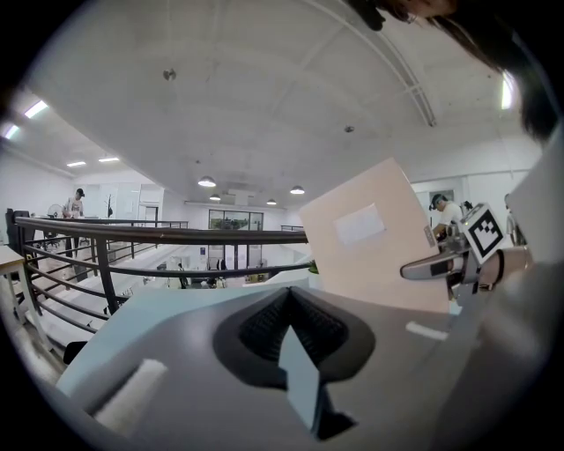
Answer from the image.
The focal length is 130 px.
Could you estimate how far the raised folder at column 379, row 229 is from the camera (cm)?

Somewhere near 21.7 centimetres.

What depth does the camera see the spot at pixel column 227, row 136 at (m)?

It's about 2.797 metres away.

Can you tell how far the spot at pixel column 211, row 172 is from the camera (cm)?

The spot at pixel column 211, row 172 sits about 412.9 centimetres away.

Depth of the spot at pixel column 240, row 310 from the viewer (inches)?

Estimated at 2.7 inches.

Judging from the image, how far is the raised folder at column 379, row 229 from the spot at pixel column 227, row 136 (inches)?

About 145.9 inches apart.

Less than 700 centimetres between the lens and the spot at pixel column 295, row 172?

yep

